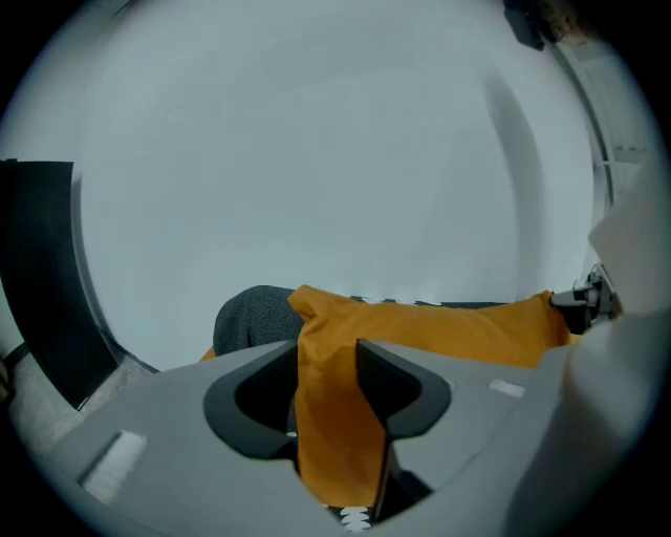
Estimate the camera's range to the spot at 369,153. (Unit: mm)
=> approx. 240 millimetres
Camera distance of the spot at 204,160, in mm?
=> approx. 220 millimetres
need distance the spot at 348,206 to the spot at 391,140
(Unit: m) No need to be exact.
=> approx. 0.15 metres
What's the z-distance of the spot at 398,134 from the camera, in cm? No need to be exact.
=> approx. 23 centimetres
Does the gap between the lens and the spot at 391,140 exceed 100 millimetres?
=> yes
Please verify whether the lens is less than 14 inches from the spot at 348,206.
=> yes
